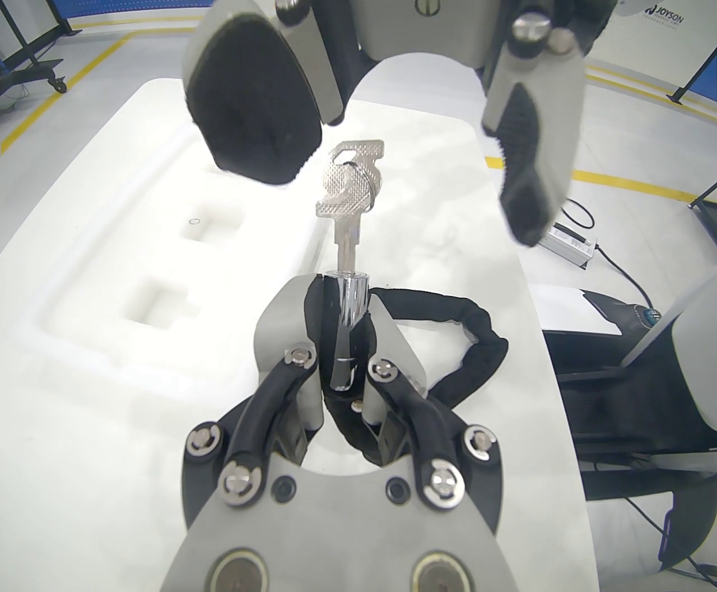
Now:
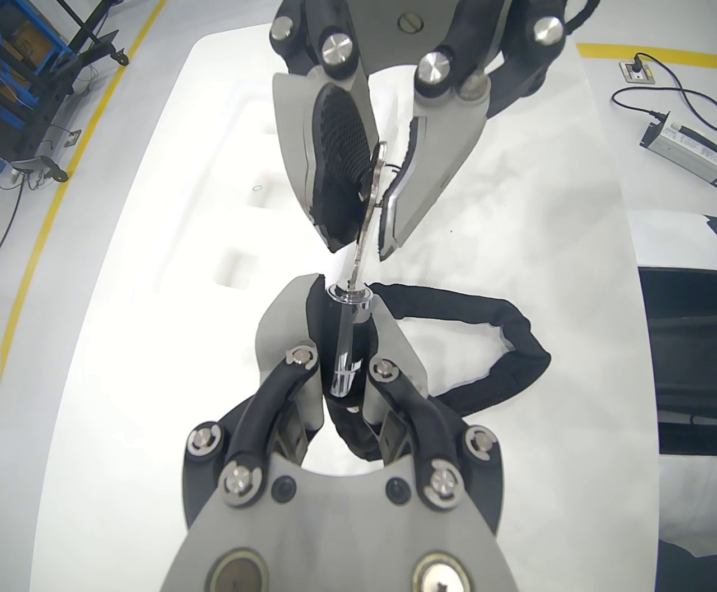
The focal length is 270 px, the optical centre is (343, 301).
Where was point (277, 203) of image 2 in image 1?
[215, 239]
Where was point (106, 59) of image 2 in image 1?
[42, 83]
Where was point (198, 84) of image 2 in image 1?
[142, 117]
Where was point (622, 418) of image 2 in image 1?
[548, 461]
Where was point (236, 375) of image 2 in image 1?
[137, 436]
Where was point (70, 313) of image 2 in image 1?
out of view
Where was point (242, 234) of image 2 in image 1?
[169, 266]
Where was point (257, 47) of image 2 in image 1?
hidden
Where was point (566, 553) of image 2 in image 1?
out of view
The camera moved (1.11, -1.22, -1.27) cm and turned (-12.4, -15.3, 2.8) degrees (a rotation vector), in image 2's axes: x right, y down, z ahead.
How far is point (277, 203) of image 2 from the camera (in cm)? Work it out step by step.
In image 1: (215, 239)
Lens distortion: small
With the camera's turn undone = (215, 239) rotated by (12.4, 15.3, -2.8) degrees = (285, 186)
Parallax in y = 186 - 203 = -17 px
Pixels from centre = 186 - 301 = -115 px
Depth = (focal length × move down - pixels from centre × move ahead) / parallax = (270 × (-1.22) - (-115) × (-1.27)) / (-17) = (-329.4 - 146.05) / (-17) = -475.45 / (-17) = 28.0 cm
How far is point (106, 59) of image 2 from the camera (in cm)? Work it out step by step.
In image 1: (42, 83)
Lens distortion: too large to triangulate
Depth by eye ≈ 176.6 cm
